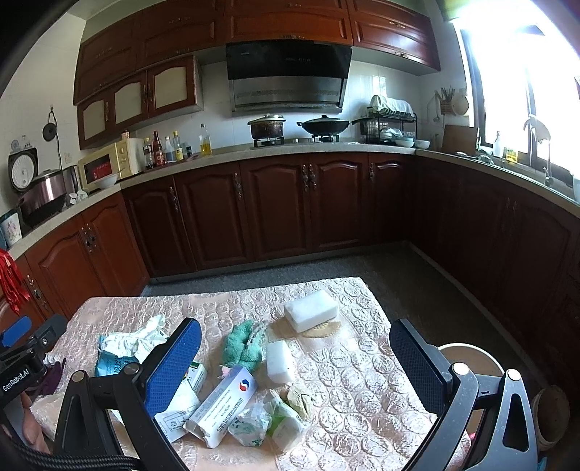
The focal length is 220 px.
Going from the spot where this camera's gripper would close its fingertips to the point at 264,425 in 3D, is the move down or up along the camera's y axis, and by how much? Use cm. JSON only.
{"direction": "down", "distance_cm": 15.4}

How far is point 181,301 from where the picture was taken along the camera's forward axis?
1.538 feet

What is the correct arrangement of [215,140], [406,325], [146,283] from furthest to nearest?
[215,140] → [146,283] → [406,325]

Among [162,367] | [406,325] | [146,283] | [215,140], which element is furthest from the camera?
[215,140]

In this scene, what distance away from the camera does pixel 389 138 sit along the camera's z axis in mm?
1490

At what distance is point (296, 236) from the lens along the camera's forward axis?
1.435 meters

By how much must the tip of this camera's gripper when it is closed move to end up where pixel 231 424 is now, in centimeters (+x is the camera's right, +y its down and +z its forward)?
(-7.6, 16.6, 8.1)

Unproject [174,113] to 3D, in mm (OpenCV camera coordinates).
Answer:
(-839, -1026, 1177)

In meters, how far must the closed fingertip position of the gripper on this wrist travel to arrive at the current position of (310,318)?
0.254

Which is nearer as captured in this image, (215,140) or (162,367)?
(162,367)

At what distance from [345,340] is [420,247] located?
142.8 cm

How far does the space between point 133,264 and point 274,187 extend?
103.2 centimetres

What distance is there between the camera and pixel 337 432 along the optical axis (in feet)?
0.704

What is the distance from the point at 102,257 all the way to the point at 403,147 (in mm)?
2092

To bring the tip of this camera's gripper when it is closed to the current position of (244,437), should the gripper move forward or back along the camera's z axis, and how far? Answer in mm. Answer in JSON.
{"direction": "forward", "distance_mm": 72}

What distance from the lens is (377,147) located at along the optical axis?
1234mm

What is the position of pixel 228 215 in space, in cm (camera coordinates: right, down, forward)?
(-37.9, -25.3, 128.0)

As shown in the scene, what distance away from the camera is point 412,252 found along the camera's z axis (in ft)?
5.212

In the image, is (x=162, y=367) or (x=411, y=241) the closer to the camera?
(x=162, y=367)

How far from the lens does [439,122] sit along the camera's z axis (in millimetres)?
1417

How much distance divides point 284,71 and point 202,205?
3.641 ft

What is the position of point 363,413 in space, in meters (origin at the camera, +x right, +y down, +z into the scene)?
(0.094, 0.205, 0.232)

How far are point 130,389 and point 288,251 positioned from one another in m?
1.432

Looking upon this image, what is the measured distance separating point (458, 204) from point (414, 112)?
1265 mm

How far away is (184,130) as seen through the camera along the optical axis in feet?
4.513

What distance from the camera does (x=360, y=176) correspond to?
4.312 ft

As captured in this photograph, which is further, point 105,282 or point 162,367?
point 105,282
